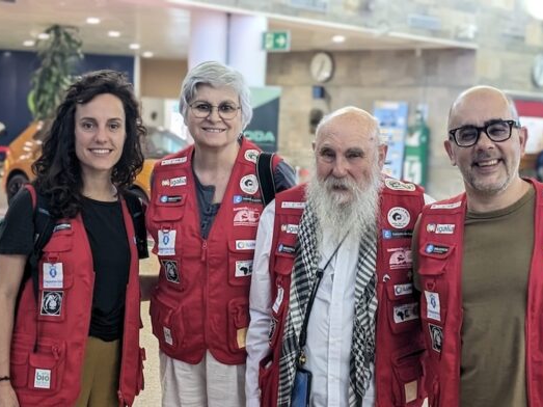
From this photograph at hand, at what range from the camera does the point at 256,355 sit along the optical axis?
262 centimetres

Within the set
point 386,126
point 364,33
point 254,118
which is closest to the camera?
point 254,118

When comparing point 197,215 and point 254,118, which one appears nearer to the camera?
point 197,215

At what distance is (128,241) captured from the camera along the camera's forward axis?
2584 mm

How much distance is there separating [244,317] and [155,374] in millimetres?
2530

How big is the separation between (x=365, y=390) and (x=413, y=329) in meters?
0.27

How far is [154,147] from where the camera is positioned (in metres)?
11.2

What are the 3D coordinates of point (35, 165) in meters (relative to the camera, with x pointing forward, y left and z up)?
(2.58, 0.80, 0.13)

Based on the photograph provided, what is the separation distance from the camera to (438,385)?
2.31 metres

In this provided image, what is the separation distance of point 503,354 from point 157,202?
1.31 m

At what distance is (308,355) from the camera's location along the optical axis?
2412 mm

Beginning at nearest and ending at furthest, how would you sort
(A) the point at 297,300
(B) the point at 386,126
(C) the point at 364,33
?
(A) the point at 297,300 < (C) the point at 364,33 < (B) the point at 386,126

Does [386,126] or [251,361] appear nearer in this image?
[251,361]

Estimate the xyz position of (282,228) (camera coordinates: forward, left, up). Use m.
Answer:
(2.55, -0.04, -0.08)

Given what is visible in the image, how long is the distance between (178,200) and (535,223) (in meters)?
1.23

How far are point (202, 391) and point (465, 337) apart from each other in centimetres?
105

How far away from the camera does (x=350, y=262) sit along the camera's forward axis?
244 cm

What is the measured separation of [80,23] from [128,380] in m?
11.3

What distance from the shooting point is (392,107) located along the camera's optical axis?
17439mm

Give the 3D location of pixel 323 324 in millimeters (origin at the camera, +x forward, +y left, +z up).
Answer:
(2393, -163, -379)

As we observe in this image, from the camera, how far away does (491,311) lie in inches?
87.3

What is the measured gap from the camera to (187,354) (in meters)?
2.76

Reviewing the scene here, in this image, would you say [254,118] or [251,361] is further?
[254,118]
